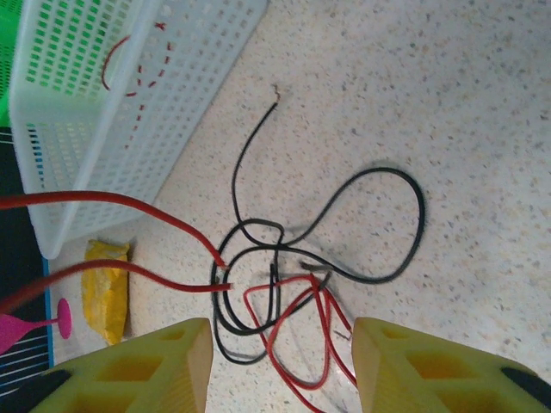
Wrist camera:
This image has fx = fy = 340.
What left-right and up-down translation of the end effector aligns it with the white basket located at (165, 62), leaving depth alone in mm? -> left by 80, up by 61
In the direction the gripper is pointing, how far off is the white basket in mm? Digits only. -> 186
